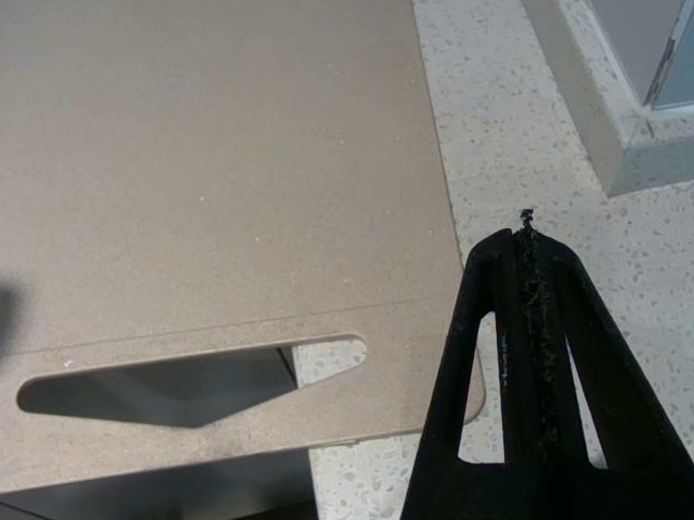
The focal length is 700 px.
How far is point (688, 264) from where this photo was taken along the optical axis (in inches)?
12.23

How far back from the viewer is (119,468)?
11.78 inches

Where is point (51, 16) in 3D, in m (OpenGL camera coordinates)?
(-0.171, 0.143, -0.441)

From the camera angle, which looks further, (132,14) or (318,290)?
(132,14)

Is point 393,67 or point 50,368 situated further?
point 393,67

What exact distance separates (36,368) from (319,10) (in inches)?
9.78

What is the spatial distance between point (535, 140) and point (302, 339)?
0.159 metres

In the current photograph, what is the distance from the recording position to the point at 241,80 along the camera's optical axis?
399mm

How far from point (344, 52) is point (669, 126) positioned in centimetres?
18.6

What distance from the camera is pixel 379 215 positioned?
0.342 meters

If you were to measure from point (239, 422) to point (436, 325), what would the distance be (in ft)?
0.307

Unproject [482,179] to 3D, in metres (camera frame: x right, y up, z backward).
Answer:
(0.069, 0.041, -0.348)

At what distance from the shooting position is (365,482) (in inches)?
11.19

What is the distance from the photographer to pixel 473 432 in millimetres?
277

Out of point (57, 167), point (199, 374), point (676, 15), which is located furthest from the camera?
point (57, 167)

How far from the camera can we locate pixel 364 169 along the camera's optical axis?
35.8cm

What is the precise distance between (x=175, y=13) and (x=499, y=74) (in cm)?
19.5

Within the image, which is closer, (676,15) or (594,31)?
(676,15)

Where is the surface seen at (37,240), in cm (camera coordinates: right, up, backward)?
(-14.7, 0.9, -36.0)

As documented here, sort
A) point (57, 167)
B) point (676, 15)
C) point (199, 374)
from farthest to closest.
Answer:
point (57, 167) → point (199, 374) → point (676, 15)

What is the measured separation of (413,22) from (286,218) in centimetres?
15.0

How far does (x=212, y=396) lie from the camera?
1.055ft

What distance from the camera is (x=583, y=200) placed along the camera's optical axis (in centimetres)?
33.4
